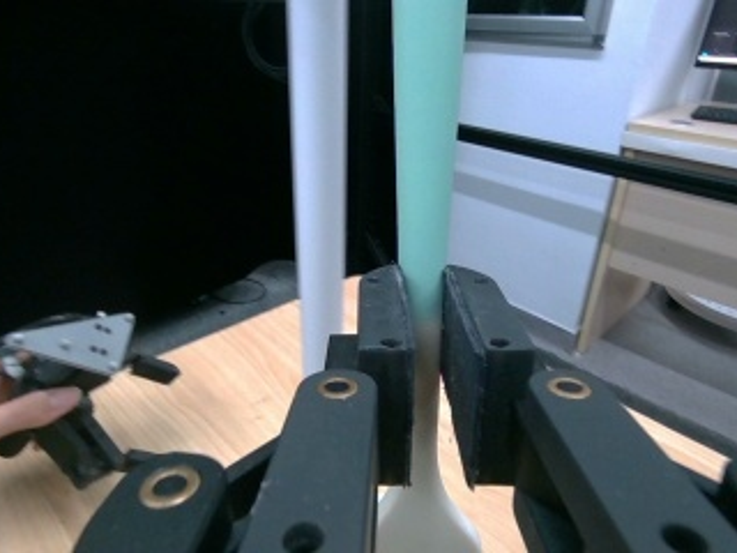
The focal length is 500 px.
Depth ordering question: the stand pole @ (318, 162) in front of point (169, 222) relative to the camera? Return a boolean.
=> True
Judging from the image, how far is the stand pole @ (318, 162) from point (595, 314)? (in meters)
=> About 1.581 m.
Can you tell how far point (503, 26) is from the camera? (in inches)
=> About 56.0 in.
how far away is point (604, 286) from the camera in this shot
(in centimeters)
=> About 154.2 cm.
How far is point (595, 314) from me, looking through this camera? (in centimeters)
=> About 156.9 cm.
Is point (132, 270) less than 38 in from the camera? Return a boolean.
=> False
